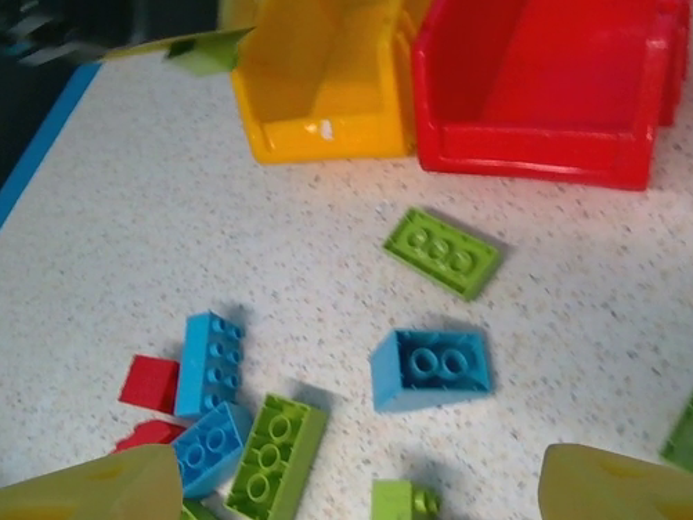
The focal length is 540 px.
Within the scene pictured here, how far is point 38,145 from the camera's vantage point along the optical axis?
0.636 metres

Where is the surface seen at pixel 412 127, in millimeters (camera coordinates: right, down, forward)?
(40, -80, 331)

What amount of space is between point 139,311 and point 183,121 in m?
0.191

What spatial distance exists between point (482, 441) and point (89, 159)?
1.597 ft

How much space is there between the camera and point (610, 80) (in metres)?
0.309

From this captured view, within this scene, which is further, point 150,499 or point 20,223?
point 20,223

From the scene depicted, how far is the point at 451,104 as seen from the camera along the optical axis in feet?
1.017

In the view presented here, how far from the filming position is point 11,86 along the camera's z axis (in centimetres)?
64.7

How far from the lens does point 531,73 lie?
338 millimetres

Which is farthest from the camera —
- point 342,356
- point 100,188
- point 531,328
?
point 100,188

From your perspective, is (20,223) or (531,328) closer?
(531,328)

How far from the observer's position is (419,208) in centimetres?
33.7

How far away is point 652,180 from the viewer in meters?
0.275

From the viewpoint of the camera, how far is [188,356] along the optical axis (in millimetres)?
330

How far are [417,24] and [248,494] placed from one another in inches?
11.37

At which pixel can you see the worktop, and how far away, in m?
(569, 307), 0.268 m

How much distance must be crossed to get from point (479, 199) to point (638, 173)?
9.2 centimetres

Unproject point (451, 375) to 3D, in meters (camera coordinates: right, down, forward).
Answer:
(0.051, 0.056, 0.263)
